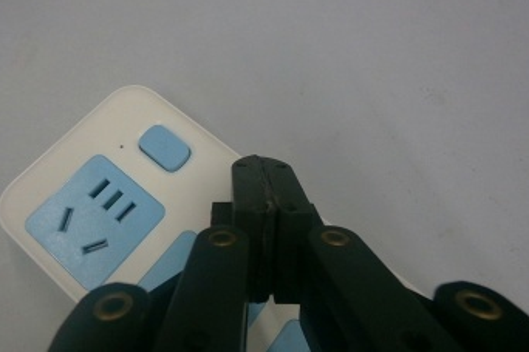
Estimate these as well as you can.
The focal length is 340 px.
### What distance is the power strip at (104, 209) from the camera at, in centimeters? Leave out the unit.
11.0

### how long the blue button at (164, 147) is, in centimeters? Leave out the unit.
1.8

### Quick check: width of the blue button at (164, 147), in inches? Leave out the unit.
0.4

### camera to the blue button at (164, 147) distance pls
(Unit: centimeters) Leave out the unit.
11.7

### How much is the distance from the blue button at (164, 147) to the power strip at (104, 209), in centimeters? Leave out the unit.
2.9

